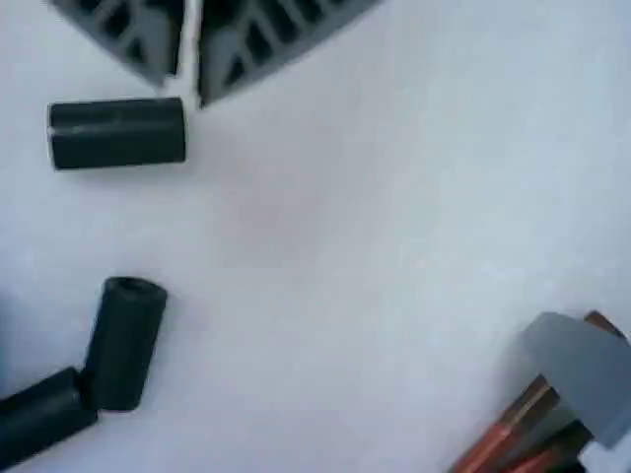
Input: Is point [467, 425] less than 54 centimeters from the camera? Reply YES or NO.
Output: YES.
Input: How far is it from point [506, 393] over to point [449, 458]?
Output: 4.7 centimeters.
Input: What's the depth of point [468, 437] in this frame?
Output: 24.7 centimeters.
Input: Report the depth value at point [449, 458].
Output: 24.5 centimeters.
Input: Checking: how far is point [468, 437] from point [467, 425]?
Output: 0.8 centimeters.
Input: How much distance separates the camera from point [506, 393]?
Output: 24.7 centimeters.
